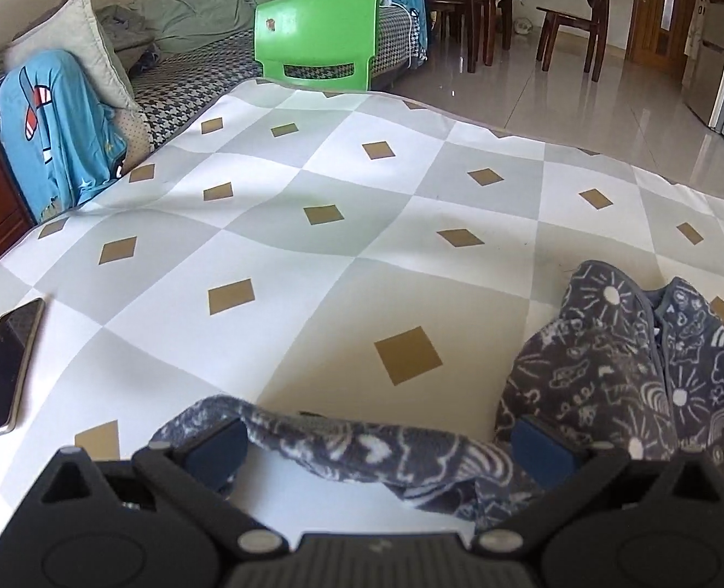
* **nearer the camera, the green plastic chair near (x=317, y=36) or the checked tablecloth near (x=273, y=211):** checked tablecloth
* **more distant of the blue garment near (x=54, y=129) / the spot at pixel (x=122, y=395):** blue garment near (x=54, y=129)
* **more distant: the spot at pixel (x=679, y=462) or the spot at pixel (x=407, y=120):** spot at pixel (x=407, y=120)
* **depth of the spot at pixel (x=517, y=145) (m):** 0.65
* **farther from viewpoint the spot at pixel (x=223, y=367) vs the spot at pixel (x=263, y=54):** spot at pixel (x=263, y=54)
